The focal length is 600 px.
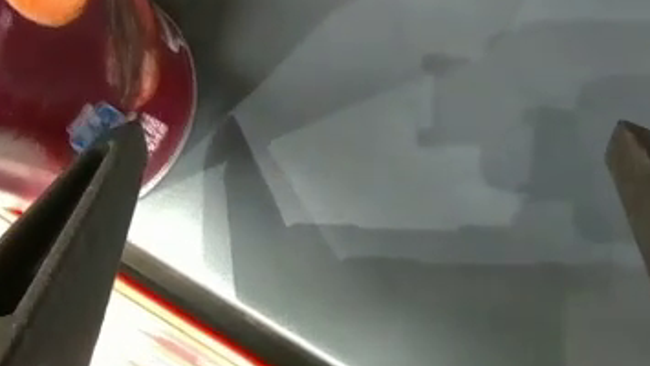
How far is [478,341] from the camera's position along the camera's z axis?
0.152 metres

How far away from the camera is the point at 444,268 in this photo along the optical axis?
15.5 centimetres

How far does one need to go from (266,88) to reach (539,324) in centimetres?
9.4

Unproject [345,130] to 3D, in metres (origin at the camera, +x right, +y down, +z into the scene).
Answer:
(0.006, -0.014, 0.162)

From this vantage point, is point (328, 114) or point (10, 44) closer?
point (10, 44)

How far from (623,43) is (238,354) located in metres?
0.133

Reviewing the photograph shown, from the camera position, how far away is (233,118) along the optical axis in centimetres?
16.3

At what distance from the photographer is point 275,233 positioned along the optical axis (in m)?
0.158

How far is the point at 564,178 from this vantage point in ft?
0.518

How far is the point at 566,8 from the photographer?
16.5cm

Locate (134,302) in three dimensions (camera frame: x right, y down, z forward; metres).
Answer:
(-0.050, 0.031, 0.159)

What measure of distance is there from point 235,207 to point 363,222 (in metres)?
0.034

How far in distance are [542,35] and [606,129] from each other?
0.100ft

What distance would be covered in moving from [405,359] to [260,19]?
0.099 metres

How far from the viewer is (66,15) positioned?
0.097 meters

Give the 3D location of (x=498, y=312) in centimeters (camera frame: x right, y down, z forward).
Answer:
(4.4, 3.3, 15.3)

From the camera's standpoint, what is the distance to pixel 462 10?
166 mm

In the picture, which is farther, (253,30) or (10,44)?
(253,30)

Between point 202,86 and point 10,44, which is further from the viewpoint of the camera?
point 202,86

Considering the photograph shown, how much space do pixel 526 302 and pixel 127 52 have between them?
0.367 feet

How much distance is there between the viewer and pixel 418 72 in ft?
0.537
